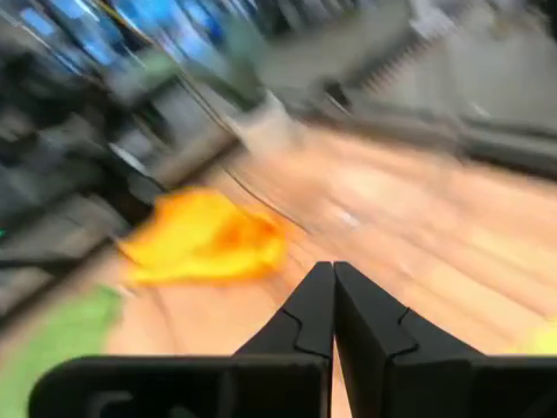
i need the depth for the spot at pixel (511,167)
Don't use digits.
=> Thirty-eight centimetres
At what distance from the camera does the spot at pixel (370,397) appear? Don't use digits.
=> Seven centimetres
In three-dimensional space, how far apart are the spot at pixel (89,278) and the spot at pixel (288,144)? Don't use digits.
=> Forty-two centimetres
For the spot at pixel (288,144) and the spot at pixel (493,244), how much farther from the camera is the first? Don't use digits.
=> Thirty-five centimetres
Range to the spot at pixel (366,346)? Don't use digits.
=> Seven centimetres
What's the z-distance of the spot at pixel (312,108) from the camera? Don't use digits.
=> Seventy centimetres
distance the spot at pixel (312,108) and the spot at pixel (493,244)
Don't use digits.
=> Forty-five centimetres
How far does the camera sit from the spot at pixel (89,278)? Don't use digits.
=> Sixty-seven centimetres
